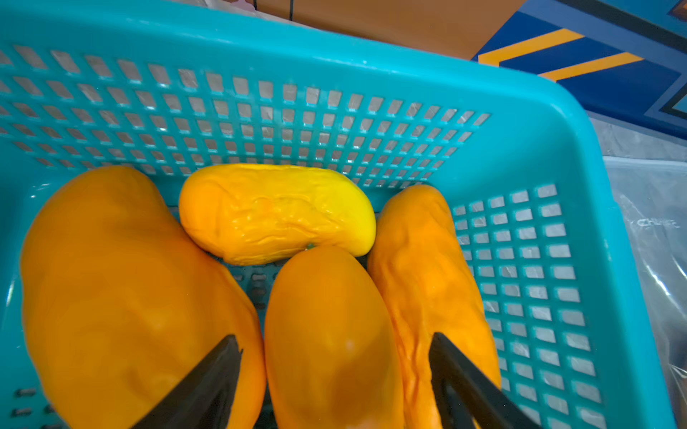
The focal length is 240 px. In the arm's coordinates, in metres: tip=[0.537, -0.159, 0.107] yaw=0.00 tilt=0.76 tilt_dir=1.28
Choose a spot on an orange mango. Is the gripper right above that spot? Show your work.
Orange mango: pixel (327, 297)
Going straight down, the gripper lands at: (334, 343)
Offset right in the image ≈ -0.001 m
Offset up in the image ≈ 0.017 m
Image right, in the arm's axes = (cos(yaw), sin(yaw)) = (cos(0.00), sin(0.00)) = (1.000, 0.000)
Image up, in the arm's axes = (-sin(yaw), cos(yaw)) = (0.000, 1.000)
Move = offset right × image right + offset up × image up = -0.001 × (1.000, 0.000) + 0.017 × (0.000, 1.000) = (-0.001, 0.017) m
Goal = tip + move = (0.537, -0.159) + (-0.001, 0.017) = (0.536, -0.142) m
Length of the move = √((-0.001)² + 0.017²) = 0.017 m
Lined up (within 0.02 m)? 0.017 < 0.02, so yes
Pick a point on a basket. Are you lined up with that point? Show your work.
Basket: pixel (539, 111)
Going straight down, the gripper lands at: (334, 343)
Offset right in the image ≈ 0.106 m
Offset up in the image ≈ 0.103 m
Image right, in the arm's axes = (cos(yaw), sin(yaw)) = (cos(0.00), sin(0.00)) = (1.000, 0.000)
Image up, in the arm's axes = (-sin(yaw), cos(yaw)) = (0.000, 1.000)
Move = offset right × image right + offset up × image up = 0.106 × (1.000, 0.000) + 0.103 × (0.000, 1.000) = (0.106, 0.103) m
Goal = tip + move = (0.537, -0.159) + (0.106, 0.103) = (0.643, -0.056) m
Length of the move = √(0.106² + 0.103²) = 0.148 m
Lined up (within 0.02 m)? 0.148 ≥ 0.02, so no
